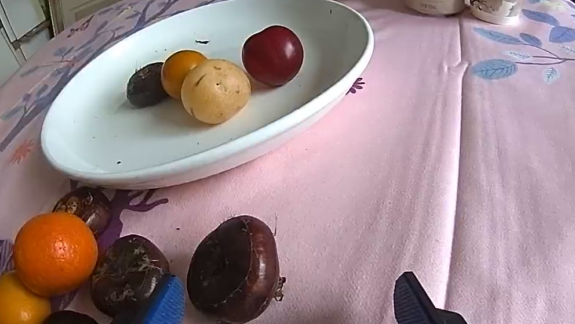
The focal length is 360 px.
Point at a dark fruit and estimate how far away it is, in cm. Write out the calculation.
Location: (235, 278)
Opposite edges: (221, 224), (245, 322)
Apparent size = √((245 − 221)² + (322 − 224)²) = 101 px
True size ≈ 3.8 cm
Depth = focal length × true size ÷ apparent size = 360 × 3.8 ÷ 101 = 13.5 cm
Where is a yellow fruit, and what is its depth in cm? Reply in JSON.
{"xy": [19, 312], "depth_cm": 12.8}
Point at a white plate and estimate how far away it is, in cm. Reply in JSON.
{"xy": [96, 139], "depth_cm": 23.7}
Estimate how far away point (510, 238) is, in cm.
13.7
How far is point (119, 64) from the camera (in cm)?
30.5
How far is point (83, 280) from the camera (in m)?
0.141
